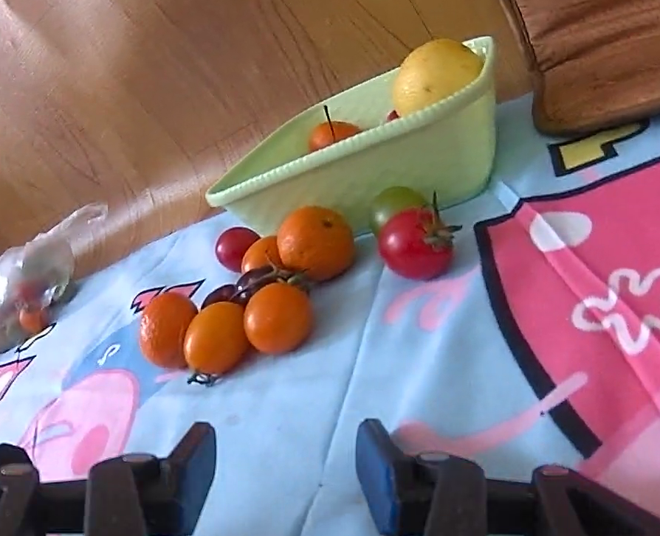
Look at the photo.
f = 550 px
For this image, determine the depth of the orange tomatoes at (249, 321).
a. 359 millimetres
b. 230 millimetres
b.

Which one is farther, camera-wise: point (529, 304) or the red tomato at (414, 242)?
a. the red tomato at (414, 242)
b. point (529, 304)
a.

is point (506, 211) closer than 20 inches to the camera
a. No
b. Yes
b.

